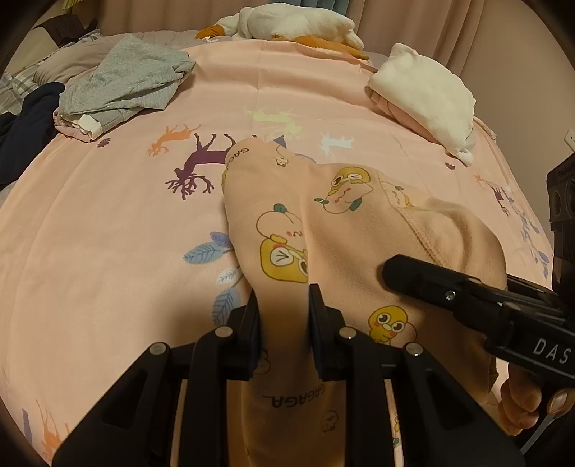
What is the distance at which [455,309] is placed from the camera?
73mm

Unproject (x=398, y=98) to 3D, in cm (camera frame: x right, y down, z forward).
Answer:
(22.5, -27.6, 34.5)

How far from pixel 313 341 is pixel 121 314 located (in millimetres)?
128

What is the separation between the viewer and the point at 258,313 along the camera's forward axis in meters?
0.092

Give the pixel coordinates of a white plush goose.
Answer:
(287, 25)

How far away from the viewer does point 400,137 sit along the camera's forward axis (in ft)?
1.131

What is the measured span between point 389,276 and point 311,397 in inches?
2.82

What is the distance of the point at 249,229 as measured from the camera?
0.376 feet

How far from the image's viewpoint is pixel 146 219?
6.31 inches

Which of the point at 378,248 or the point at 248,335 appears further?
the point at 378,248

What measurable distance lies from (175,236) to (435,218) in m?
0.189

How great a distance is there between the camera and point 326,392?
0.085 m

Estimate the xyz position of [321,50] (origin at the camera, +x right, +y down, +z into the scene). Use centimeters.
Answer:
(7.6, -41.8, 36.6)

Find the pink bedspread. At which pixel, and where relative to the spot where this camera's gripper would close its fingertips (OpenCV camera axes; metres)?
(107, 234), offset (-0.157, -0.035, 0.012)

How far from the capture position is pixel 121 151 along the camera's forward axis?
0.210 meters

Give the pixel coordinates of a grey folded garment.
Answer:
(125, 79)

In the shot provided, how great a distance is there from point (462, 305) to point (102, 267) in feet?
0.752

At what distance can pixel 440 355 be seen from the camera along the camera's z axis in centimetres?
8.3

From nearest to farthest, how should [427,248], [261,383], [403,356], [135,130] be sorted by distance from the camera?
[403,356] < [261,383] < [427,248] < [135,130]
